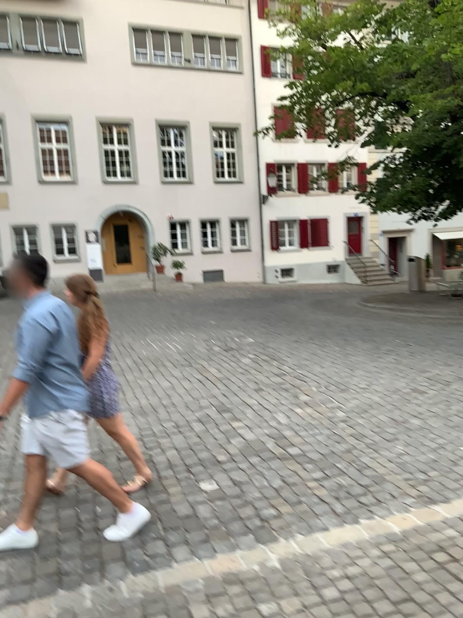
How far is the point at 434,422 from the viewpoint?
4918 millimetres

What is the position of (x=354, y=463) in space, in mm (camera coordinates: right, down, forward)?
(980, 1253, 4133)

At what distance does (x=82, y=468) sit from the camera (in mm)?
3168

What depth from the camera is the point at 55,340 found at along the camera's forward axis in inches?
113

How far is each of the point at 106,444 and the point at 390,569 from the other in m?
2.70

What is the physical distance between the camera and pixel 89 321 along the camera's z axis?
11.7 feet

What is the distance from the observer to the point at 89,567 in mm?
2955

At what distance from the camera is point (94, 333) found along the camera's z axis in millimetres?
3576

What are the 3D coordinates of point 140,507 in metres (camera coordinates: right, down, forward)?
(-0.63, 1.35, 3.49)

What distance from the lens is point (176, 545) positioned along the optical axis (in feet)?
10.3

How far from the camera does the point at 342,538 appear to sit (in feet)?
10.3

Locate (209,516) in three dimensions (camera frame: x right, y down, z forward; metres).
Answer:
(-0.15, 1.40, 3.44)

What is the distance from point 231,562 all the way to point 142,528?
66cm

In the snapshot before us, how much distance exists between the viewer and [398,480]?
3.84 m

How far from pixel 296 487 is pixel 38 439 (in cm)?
186
